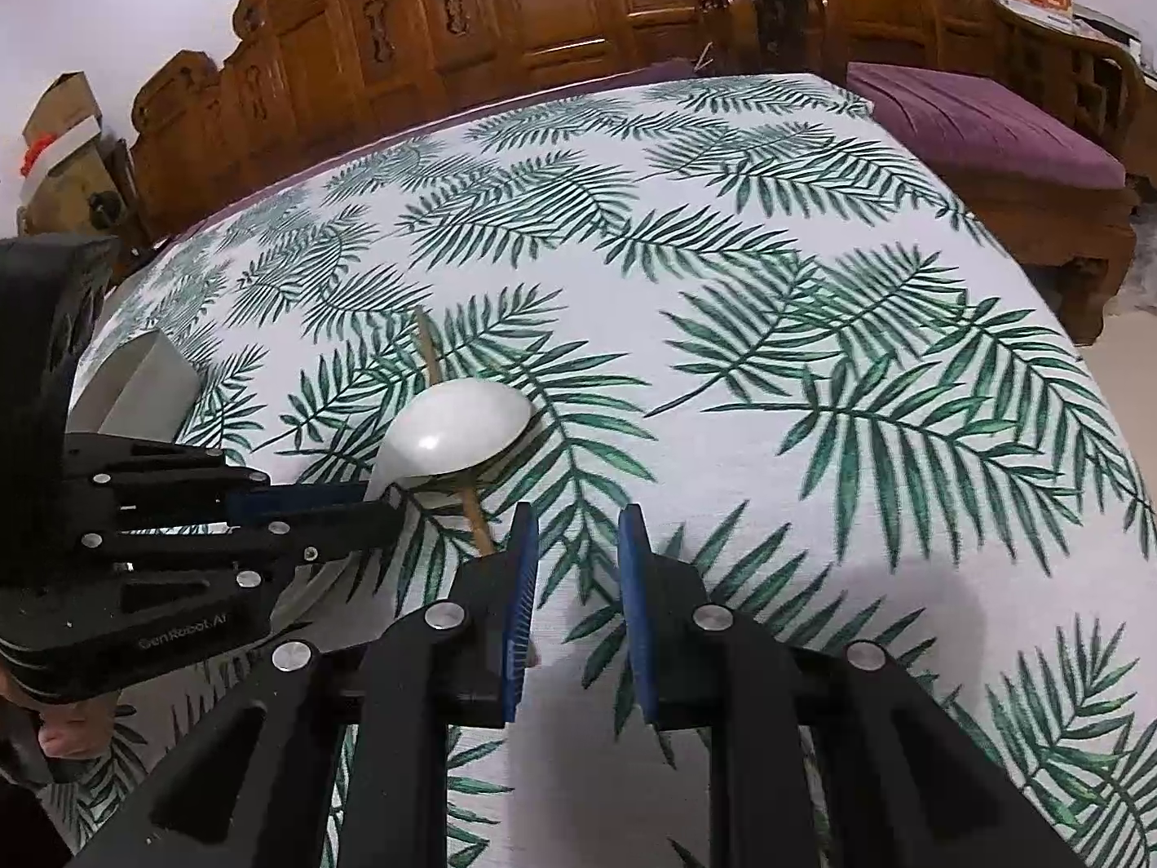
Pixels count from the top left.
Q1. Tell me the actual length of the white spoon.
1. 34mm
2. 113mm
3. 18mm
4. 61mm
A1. 4

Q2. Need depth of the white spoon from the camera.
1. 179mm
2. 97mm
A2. 1

